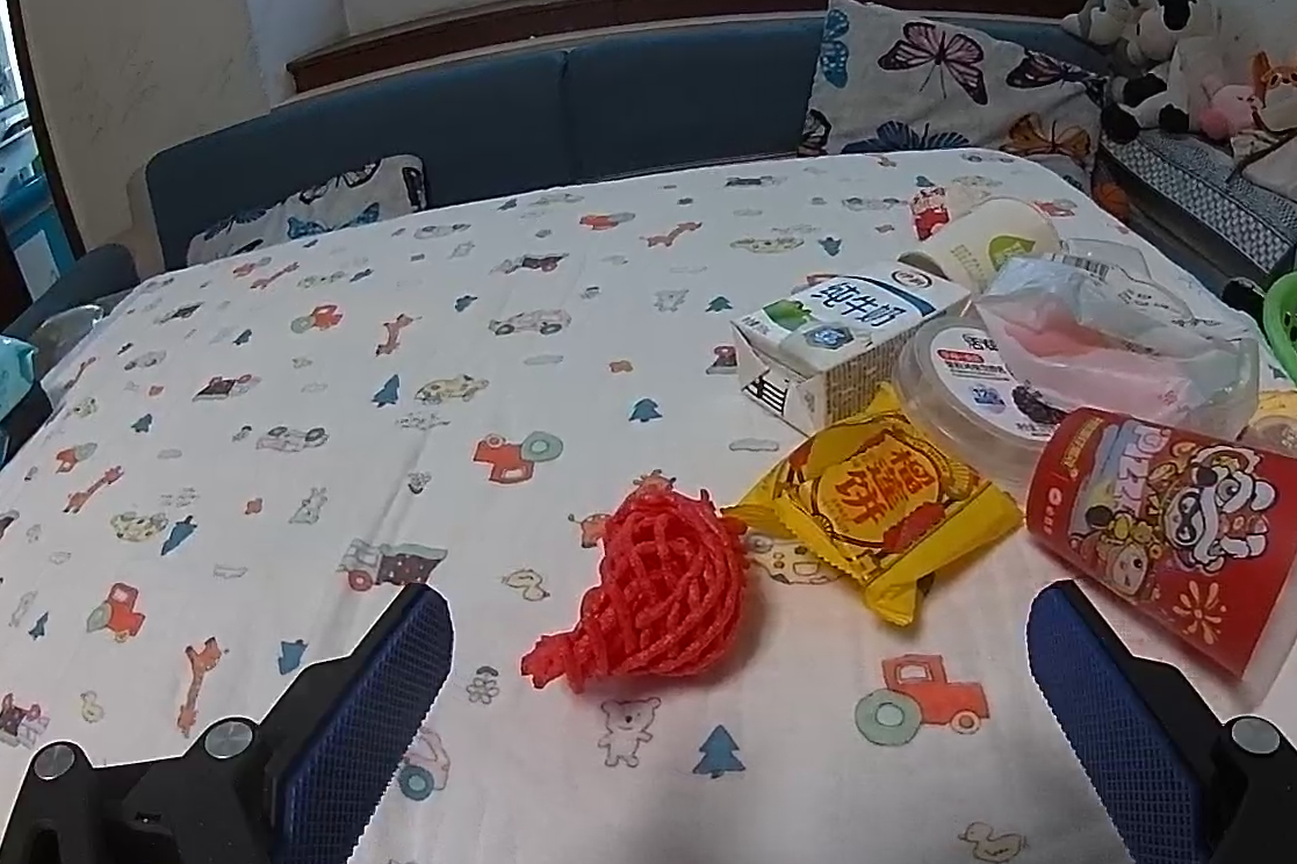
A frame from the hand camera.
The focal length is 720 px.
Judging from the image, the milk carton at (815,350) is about 12.1 centimetres long.
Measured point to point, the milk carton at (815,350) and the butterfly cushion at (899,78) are 107.3 centimetres apart.
